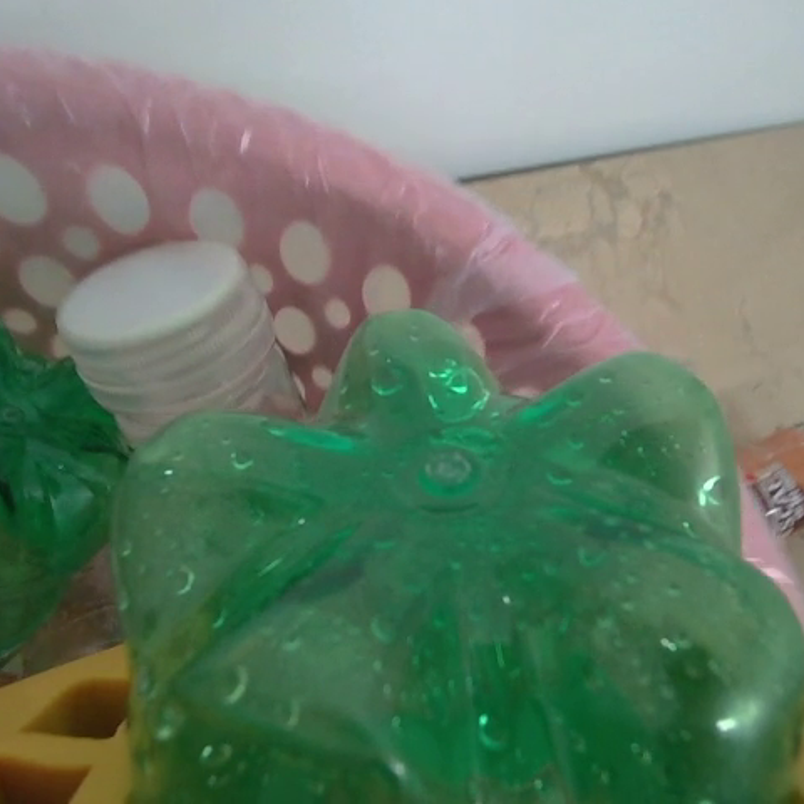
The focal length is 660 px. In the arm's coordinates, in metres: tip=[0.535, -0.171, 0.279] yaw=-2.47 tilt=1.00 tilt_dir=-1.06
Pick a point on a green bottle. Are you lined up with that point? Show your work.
Green bottle: pixel (459, 570)
Spot straight below the gripper: (457, 635)
Gap right in the image ≈ -0.009 m
Gap up in the image ≈ 0.000 m
Image right, in the arm's axes = (cos(yaw), sin(yaw)) = (cos(-2.47), sin(-2.47)) = (-0.783, -0.622)
Image up, in the arm's axes = (-sin(yaw), cos(yaw)) = (0.622, -0.783)
Move = gap right · image right + gap up · image up = -0.009 · (-0.783, -0.622) + 0.000 · (0.622, -0.783) = (0.007, 0.006) m
Goal = tip + move = (0.535, -0.171) + (0.007, 0.006) = (0.542, -0.165) m
Distance to move = √(0.007² + 0.006²) = 0.009 m
Lined up (within 0.02 m)? 0.009 < 0.02, so yes
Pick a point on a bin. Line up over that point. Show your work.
Bin: pixel (560, 327)
Spot straight below the gripper: (457, 635)
Gap right in the image ≈ 0.020 m
Gap up in the image ≈ 0.058 m
Image right, in the arm's axes = (cos(yaw), sin(yaw)) = (cos(-2.47), sin(-2.47)) = (-0.783, -0.622)
Image up, in the arm's axes = (-sin(yaw), cos(yaw)) = (0.622, -0.783)
Move = gap right · image right + gap up · image up = 0.020 · (-0.783, -0.622) + 0.058 · (0.622, -0.783) = (0.020, -0.058) m
Goal = tip + move = (0.535, -0.171) + (0.020, -0.058) = (0.555, -0.229) m
Distance to move = √(0.020² + (-0.058)²) = 0.061 m
Already lined up (within 0.02 m)? 0.061 ≥ 0.02, so no
